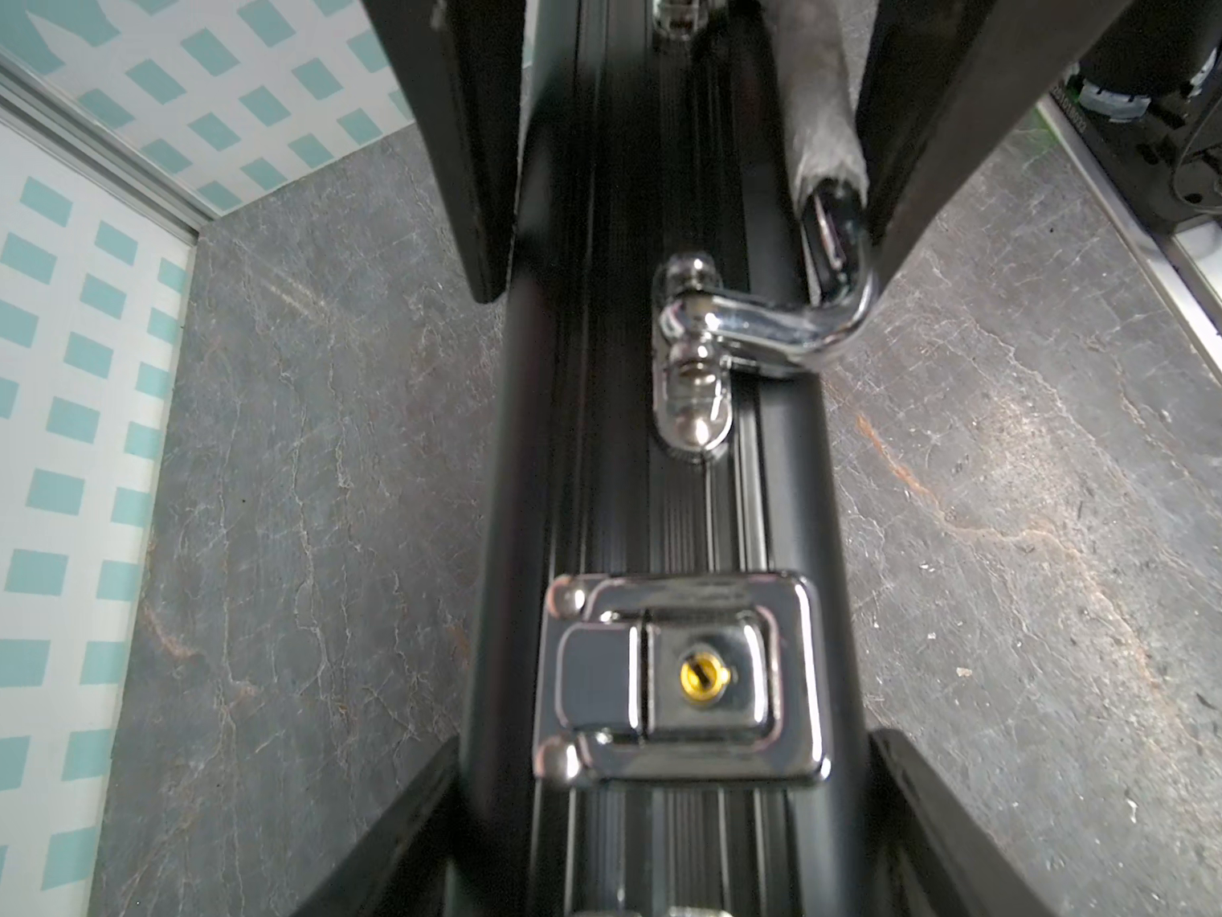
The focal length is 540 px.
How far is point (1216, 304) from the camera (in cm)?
27.6
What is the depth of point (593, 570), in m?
0.084
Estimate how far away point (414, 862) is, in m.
0.069
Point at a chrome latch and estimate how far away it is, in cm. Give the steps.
Pixel: (684, 664)
Endpoints: (539, 681), (824, 674)
Apparent size = √((824 − 539)² + (681 − 674)²) = 285 px
True size ≈ 3.9 cm
Distance from the camera = focal length × true size ÷ apparent size = 540 × 3.9 ÷ 285 = 7.4 cm
